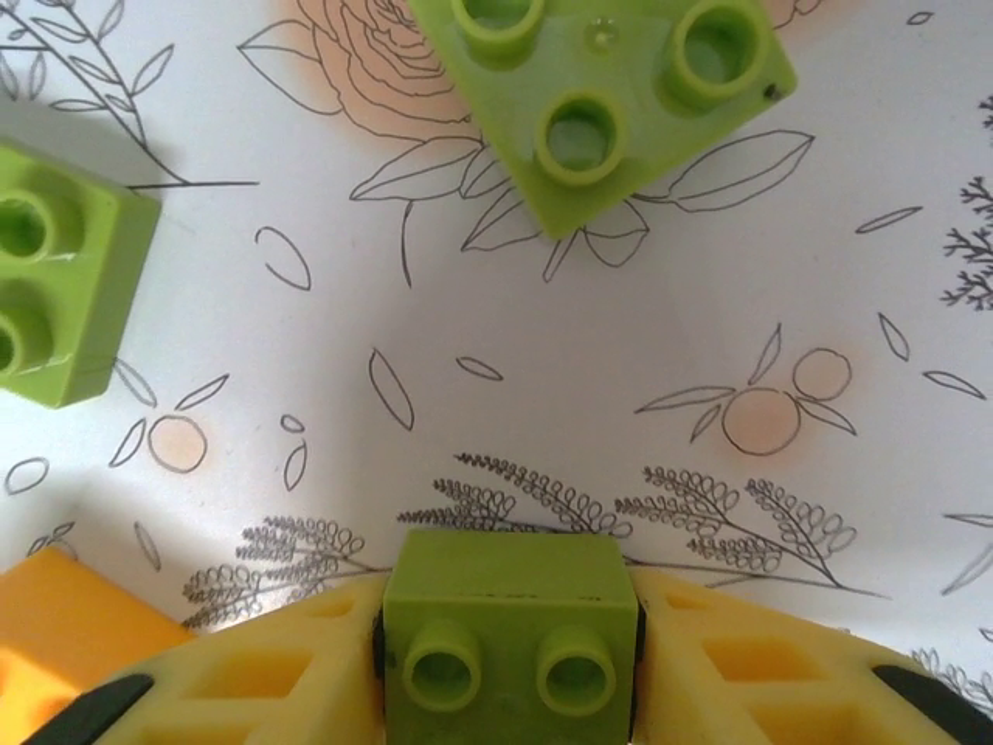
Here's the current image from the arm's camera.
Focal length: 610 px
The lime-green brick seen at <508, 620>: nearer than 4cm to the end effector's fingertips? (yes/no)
Yes
